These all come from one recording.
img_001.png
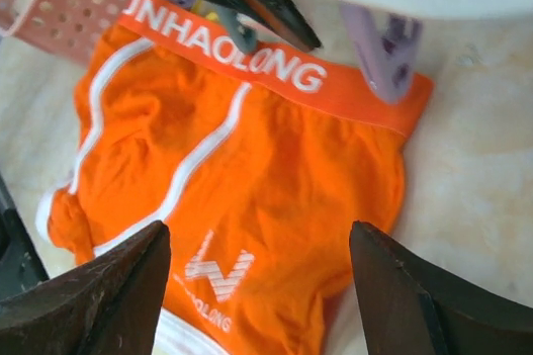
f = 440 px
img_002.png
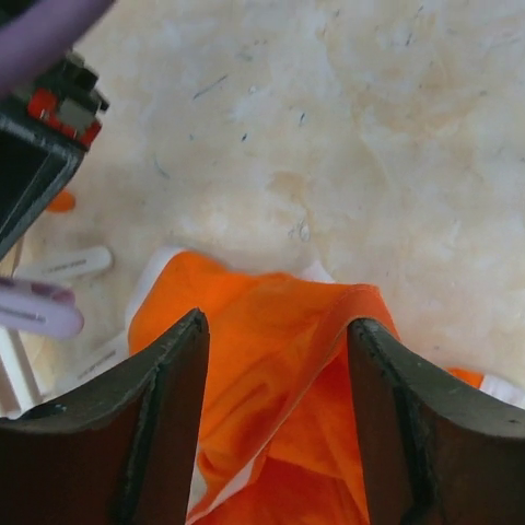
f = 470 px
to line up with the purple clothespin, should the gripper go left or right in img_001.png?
Right

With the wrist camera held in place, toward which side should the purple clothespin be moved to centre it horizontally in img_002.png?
Right

